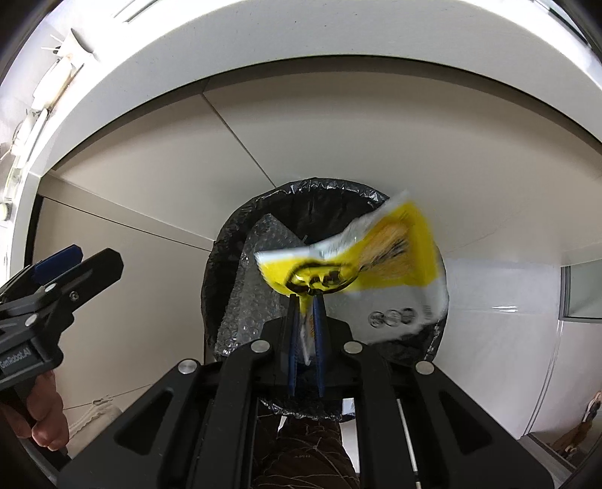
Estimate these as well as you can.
the yellow-and-white snack wrapper at x=361, y=260 → the point at x=178, y=177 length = 28.6 cm
the point at x=410, y=272 depth estimate = 10.6 cm
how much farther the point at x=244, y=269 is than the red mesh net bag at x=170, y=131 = red mesh net bag not visible
